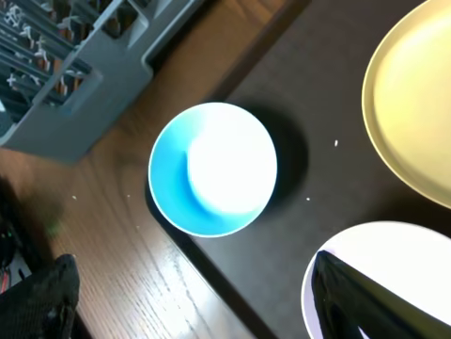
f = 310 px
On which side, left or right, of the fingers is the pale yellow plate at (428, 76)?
right
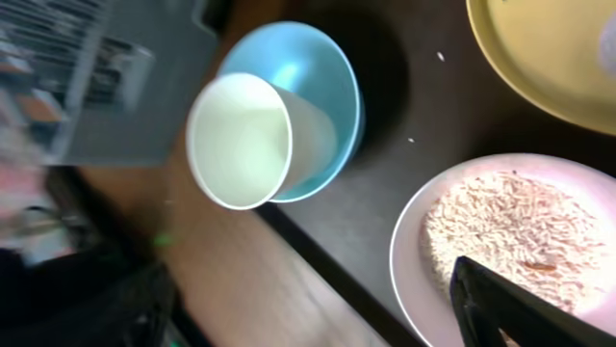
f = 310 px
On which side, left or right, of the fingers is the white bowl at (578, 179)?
right
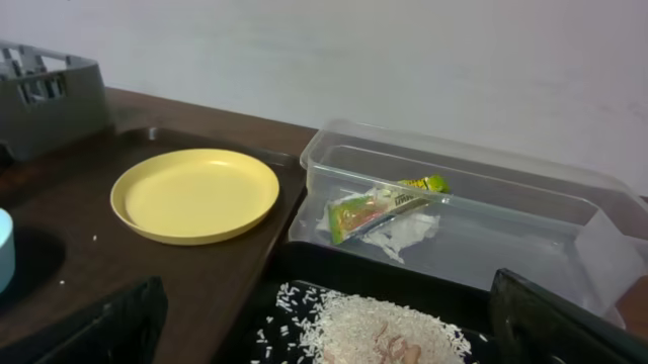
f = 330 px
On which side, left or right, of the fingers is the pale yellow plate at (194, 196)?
left
